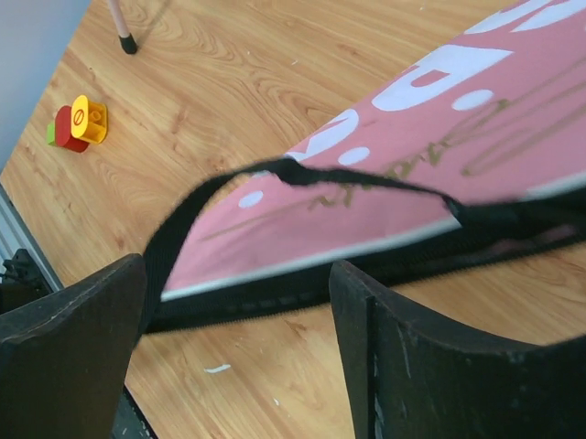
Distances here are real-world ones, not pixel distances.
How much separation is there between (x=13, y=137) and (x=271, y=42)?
1.720 ft

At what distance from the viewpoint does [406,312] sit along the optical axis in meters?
0.094

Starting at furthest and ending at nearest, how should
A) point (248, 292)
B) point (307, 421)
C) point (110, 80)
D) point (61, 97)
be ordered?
point (61, 97) → point (110, 80) → point (307, 421) → point (248, 292)

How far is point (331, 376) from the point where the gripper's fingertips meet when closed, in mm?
233

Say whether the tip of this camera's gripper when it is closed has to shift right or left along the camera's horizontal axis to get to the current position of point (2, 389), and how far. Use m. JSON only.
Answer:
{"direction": "left", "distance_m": 0.026}

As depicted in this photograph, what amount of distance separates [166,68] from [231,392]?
1.310ft

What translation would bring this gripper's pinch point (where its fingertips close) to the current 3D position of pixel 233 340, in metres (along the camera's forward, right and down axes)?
(0.241, -0.038, 0.104)

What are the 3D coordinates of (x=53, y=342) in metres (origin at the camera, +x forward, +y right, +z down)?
(0.077, -0.050, 0.026)

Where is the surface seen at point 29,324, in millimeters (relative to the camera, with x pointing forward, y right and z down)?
(77, -55, 22)

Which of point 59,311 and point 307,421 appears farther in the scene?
point 307,421

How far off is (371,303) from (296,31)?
1.257 feet

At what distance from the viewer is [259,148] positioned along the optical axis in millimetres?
412

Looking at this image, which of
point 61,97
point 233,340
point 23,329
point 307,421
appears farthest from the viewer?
point 61,97

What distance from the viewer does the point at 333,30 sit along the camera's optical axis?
0.396 metres

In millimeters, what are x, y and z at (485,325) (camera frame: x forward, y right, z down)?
(301, 139, 77)

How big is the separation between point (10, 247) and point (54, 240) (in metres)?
0.118

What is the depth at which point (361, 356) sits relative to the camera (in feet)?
0.361

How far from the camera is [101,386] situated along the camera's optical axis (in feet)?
0.334

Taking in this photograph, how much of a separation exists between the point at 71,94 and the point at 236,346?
0.477 meters

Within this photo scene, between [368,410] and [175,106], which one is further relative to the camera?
[175,106]

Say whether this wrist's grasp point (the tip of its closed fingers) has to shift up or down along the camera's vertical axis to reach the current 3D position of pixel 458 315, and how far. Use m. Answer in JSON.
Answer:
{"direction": "down", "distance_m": 0.056}

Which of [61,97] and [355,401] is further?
[61,97]

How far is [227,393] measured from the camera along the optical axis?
0.383m

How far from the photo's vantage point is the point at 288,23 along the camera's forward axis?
0.421m

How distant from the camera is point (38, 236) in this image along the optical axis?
0.565 m

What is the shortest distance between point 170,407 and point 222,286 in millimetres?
320

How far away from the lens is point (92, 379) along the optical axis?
96 millimetres
